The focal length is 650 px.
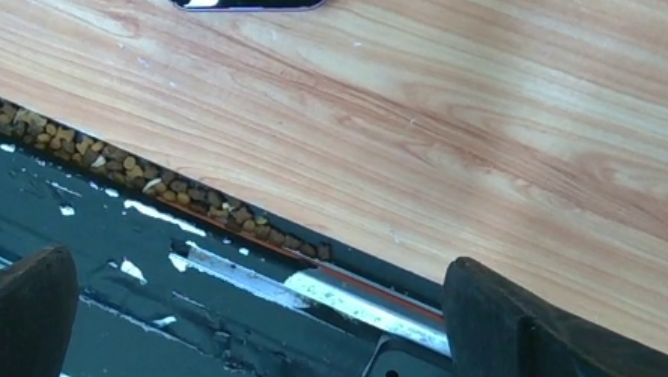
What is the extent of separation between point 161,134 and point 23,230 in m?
0.099

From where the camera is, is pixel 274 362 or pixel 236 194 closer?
pixel 236 194

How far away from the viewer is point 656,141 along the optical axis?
0.259 metres

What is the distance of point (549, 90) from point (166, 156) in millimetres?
168

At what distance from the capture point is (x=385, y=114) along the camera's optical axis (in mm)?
272

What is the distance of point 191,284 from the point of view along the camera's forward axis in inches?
12.48

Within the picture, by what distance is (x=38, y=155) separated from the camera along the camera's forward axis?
1.018 ft

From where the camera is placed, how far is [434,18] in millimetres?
257

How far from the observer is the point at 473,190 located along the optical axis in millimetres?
277

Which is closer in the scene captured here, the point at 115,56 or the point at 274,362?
the point at 115,56

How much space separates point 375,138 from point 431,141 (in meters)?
0.023

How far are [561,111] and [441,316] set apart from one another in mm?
109

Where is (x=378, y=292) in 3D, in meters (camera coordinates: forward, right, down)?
(0.311, 0.021, 0.049)

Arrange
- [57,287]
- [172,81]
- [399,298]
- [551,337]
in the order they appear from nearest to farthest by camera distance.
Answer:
[551,337], [57,287], [172,81], [399,298]

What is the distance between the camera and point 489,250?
0.285 metres

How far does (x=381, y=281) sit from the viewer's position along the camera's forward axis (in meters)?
0.315

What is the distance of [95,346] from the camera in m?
0.336

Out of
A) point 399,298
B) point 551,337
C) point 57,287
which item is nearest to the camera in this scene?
point 551,337

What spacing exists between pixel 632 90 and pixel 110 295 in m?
0.257

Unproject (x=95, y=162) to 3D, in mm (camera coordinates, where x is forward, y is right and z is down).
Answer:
(321, -122, -13)

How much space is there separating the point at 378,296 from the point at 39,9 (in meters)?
0.205

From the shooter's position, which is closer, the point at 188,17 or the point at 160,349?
the point at 188,17

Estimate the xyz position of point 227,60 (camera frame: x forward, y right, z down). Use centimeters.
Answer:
(27.5, -4.6, -5.5)
